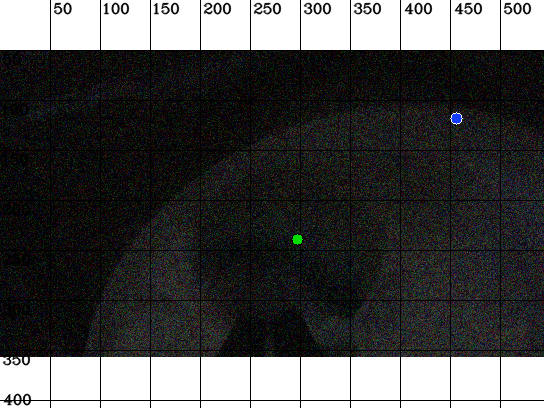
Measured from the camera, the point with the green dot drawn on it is 90 mm away.
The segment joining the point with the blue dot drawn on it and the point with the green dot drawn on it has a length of 63 mm.
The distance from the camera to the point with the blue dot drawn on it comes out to 86 mm.
